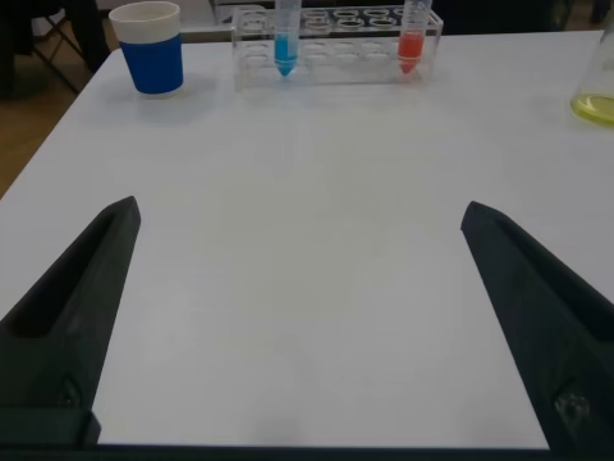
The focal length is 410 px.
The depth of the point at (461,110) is 47.4 centimeters.
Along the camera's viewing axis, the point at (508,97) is 49.6 centimeters out.
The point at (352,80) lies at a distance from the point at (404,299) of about 32.9 centimeters.
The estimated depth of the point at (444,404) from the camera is 23.2 centimeters.
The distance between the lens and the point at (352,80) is 51.6 centimeters.
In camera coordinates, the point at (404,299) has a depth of 28.2 centimeters.
